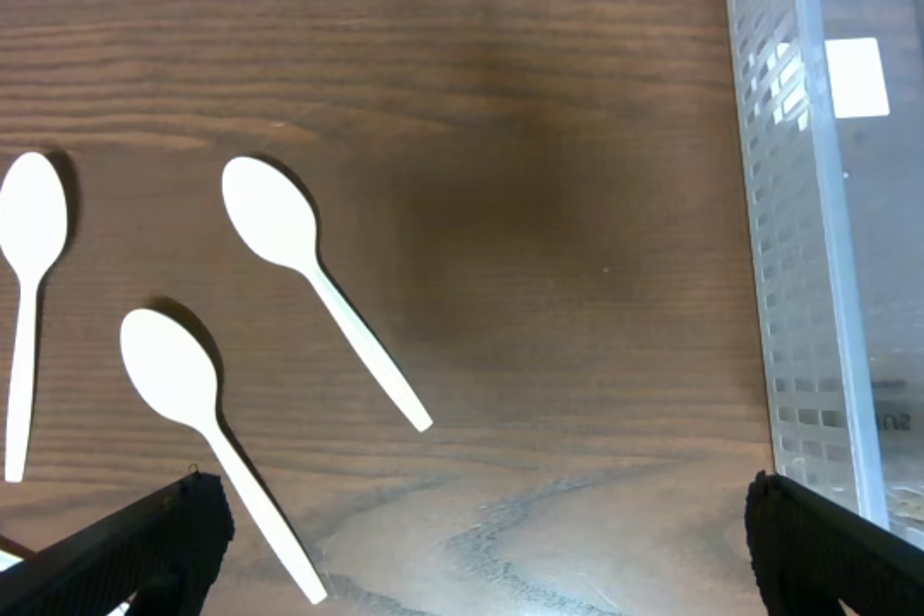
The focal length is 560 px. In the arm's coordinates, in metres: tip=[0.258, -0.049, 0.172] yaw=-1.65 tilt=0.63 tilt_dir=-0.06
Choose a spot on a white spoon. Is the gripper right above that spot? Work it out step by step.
White spoon: pixel (267, 206)
Spot straight below the gripper: (482, 440)
Offset right in the image ≈ -0.115 m
Offset up in the image ≈ 0.120 m
Image right, in the arm's axes = (cos(yaw), sin(yaw)) = (cos(-1.65), sin(-1.65)) = (-0.079, -0.997)
Image up, in the arm's axes = (-sin(yaw), cos(yaw)) = (0.997, -0.079)
Move = offset right × image right + offset up × image up = -0.115 × (-0.079, -0.997) + 0.120 × (0.997, -0.079) = (0.129, 0.105) m
New position = tip + move = (0.258, -0.049) + (0.129, 0.105) = (0.387, 0.056) m
Distance to move = √(0.129² + 0.105²) = 0.166 m
Lined up (within 0.02 m)? 0.166 ≥ 0.02, so no
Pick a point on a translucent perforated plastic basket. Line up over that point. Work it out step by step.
Translucent perforated plastic basket: pixel (880, 79)
Spot straight below the gripper: (482, 440)
Offset right in the image ≈ 0.213 m
Offset up in the image ≈ 0.191 m
Image right, in the arm's axes = (cos(yaw), sin(yaw)) = (cos(-1.65), sin(-1.65)) = (-0.079, -0.997)
Image up, in the arm's axes = (-sin(yaw), cos(yaw)) = (0.997, -0.079)
Move = offset right × image right + offset up × image up = 0.213 × (-0.079, -0.997) + 0.191 × (0.997, -0.079) = (0.174, -0.227) m
New position = tip + move = (0.258, -0.049) + (0.174, -0.227) = (0.432, -0.276) m
Distance to move = √(0.174² + (-0.227)²) = 0.286 m
Lined up before moving (within 0.02 m)? 0.286 ≥ 0.02, so no
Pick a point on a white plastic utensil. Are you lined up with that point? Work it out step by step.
White plastic utensil: pixel (33, 213)
Spot straight below the gripper: (482, 440)
Offset right in the image ≈ -0.242 m
Offset up in the image ≈ 0.116 m
Image right, in the arm's axes = (cos(yaw), sin(yaw)) = (cos(-1.65), sin(-1.65)) = (-0.079, -0.997)
Image up, in the arm's axes = (-sin(yaw), cos(yaw)) = (0.997, -0.079)
Move = offset right × image right + offset up × image up = -0.242 × (-0.079, -0.997) + 0.116 × (0.997, -0.079) = (0.135, 0.232) m
New position = tip + move = (0.258, -0.049) + (0.135, 0.232) = (0.393, 0.183) m
Distance to move = √(0.135² + 0.232²) = 0.268 m
Lined up (within 0.02 m)? 0.268 ≥ 0.02, so no
